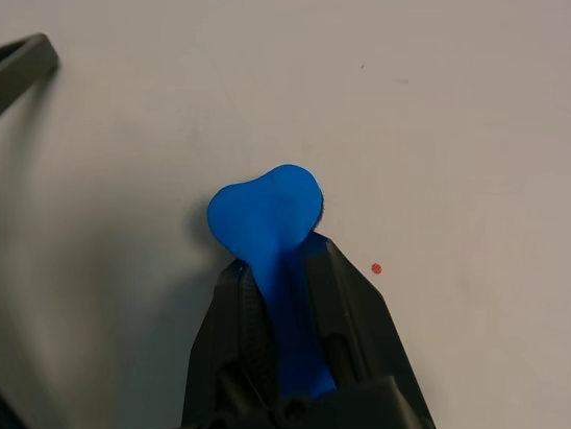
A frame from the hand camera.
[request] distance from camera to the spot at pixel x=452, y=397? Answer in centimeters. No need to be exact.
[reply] The depth is 15 cm.
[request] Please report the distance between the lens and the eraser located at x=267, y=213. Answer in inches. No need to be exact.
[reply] 5 in from the camera.
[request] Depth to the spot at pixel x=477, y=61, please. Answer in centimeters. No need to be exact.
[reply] Close to 17 cm.
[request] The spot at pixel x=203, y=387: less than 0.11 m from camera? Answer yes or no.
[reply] yes
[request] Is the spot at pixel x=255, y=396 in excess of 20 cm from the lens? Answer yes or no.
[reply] no
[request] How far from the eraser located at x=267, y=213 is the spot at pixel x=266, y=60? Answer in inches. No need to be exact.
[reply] 3 in
